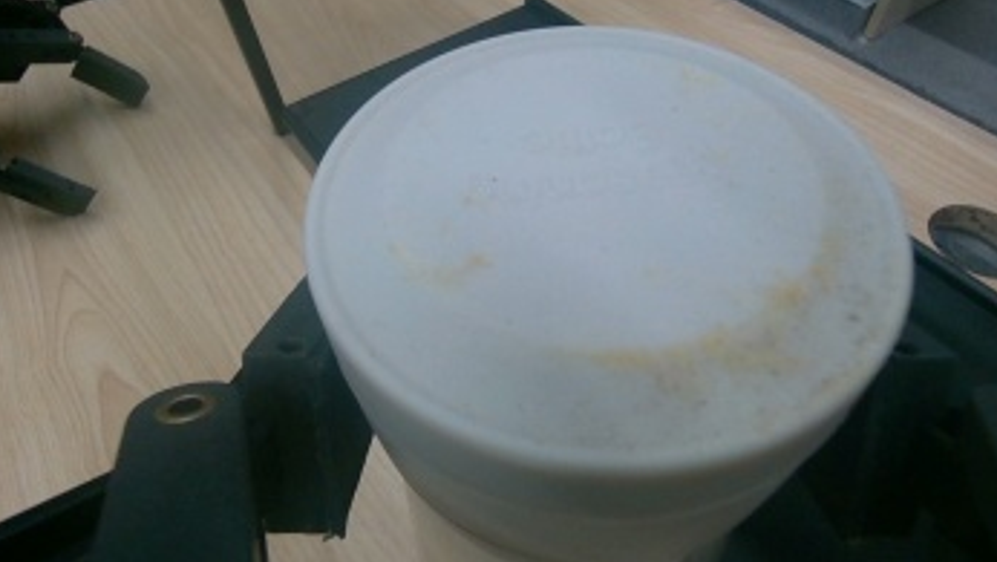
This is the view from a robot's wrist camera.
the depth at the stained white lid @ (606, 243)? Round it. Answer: 6cm
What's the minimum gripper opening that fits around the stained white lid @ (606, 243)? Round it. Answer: 6cm
